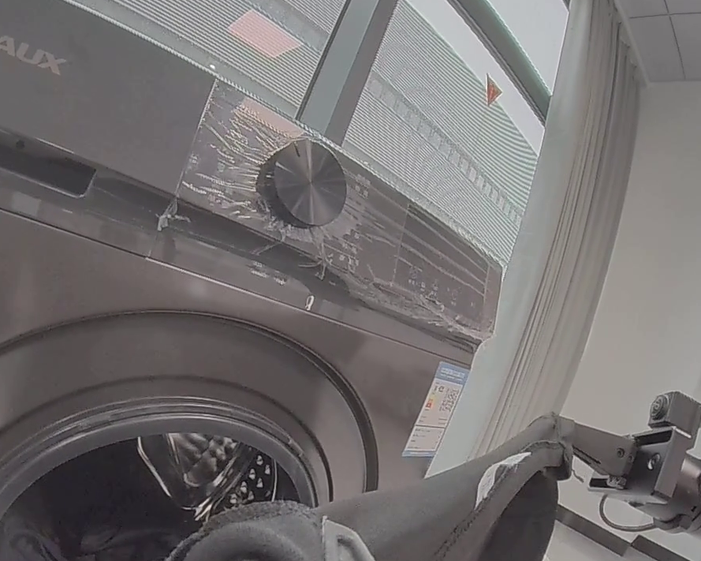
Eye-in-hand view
distance from camera to the drum @ (100, 510) ... 0.391m.
distance camera to the spot at pixel (98, 230) ... 0.201m.
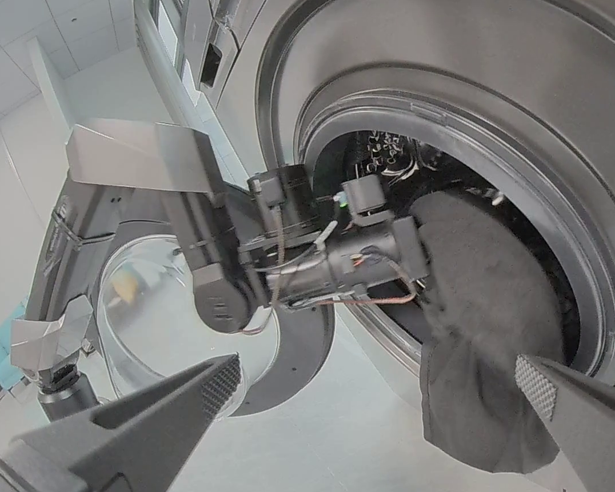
distance from camera to the spot at pixel (398, 374) ... 0.515m.
distance camera to the spot at pixel (146, 343) ... 0.471m.
